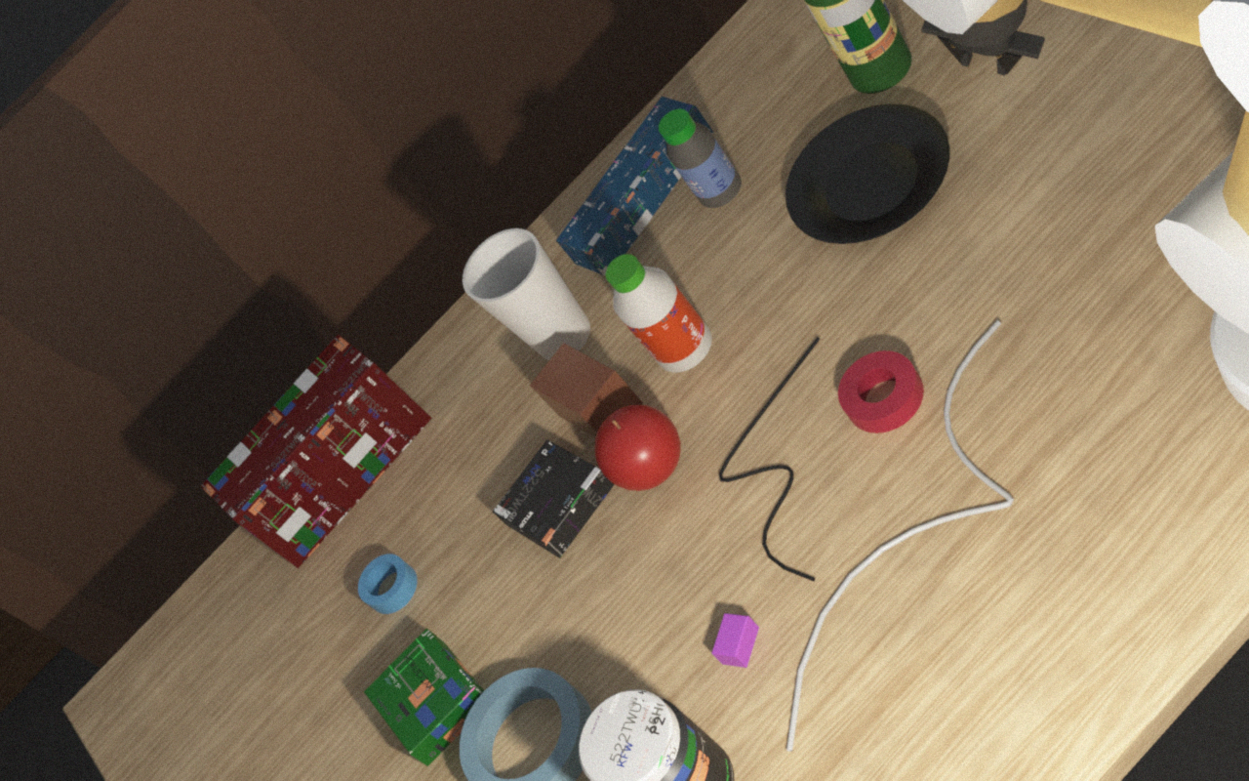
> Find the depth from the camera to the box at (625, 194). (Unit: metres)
Around 1.60m
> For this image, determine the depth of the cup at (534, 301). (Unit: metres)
Around 1.51m
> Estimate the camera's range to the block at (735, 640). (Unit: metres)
Around 1.31m
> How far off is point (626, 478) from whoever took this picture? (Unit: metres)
Around 1.42m
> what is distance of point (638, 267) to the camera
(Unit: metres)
Around 1.43m
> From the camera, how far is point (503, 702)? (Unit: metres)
Around 1.39m
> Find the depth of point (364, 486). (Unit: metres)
Around 1.61m
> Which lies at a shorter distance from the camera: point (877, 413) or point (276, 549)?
Point (877, 413)
